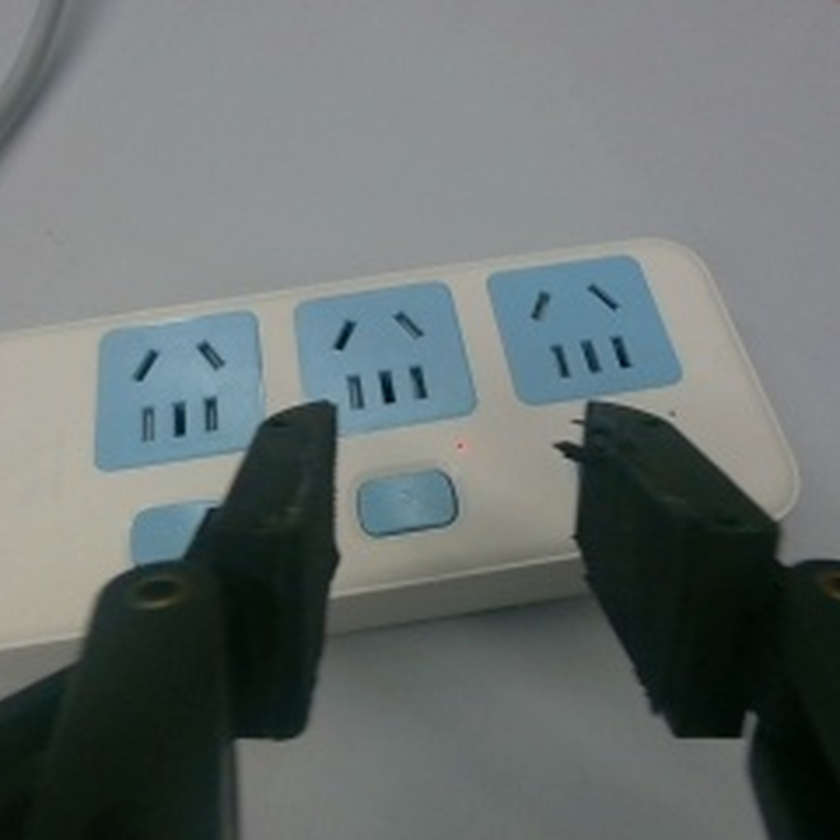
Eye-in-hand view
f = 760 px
What's the blue switch button's width? Write numbers in words. Answer: one centimetre
Actual length of the blue switch button, please. Write numbers in words. Answer: two centimetres
depth of the power strip
Write numbers in words. Answer: fourteen centimetres
